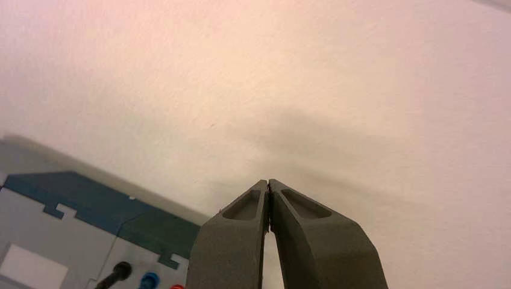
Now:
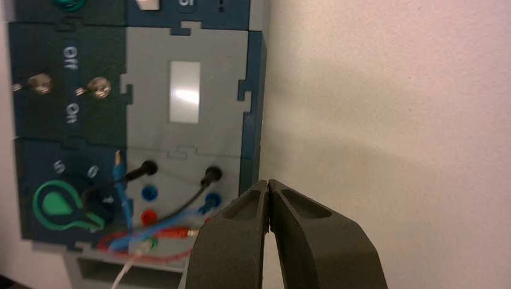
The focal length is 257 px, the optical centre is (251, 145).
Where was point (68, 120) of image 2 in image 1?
out of view
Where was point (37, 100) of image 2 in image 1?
out of view
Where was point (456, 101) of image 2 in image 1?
[370, 230]
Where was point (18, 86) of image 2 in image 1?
out of view
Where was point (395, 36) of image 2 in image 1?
[309, 173]
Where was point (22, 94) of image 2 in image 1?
out of view
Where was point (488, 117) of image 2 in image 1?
[399, 243]
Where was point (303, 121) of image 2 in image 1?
hidden
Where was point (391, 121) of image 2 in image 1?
hidden
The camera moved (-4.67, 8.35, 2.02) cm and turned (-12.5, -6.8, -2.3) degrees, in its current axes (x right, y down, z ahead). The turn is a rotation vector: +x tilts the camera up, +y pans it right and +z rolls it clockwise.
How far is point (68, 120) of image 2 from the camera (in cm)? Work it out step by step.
Match in image 1: out of view, so can't triangulate
Estimated depth ≈ 21.7 cm
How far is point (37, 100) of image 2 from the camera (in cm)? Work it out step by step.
Match in image 1: out of view, so can't triangulate
Estimated depth ≈ 21.7 cm
